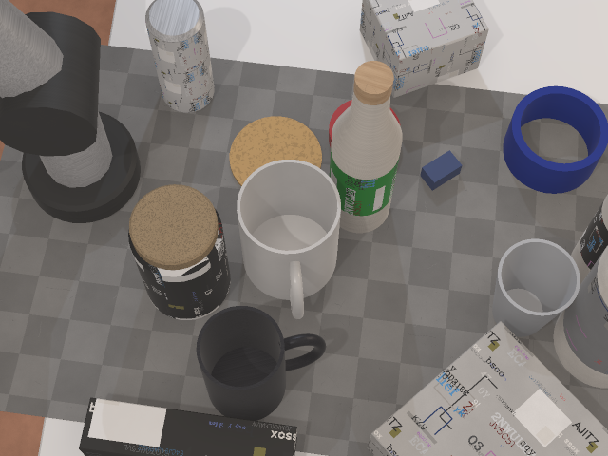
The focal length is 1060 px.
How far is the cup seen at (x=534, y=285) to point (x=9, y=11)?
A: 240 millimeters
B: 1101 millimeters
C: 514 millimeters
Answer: C: 514 millimeters
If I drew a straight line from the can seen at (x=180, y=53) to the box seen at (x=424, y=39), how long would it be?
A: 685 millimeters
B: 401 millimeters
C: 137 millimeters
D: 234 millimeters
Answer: D: 234 millimeters
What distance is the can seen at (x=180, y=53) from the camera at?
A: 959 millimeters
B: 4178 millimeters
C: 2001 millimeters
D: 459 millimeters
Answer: A: 959 millimeters
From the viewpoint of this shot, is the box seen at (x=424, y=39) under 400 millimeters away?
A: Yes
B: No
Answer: B: No
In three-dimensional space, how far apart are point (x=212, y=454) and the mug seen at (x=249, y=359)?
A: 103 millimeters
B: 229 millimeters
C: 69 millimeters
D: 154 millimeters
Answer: A: 103 millimeters
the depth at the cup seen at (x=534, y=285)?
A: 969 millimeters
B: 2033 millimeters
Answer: A: 969 millimeters
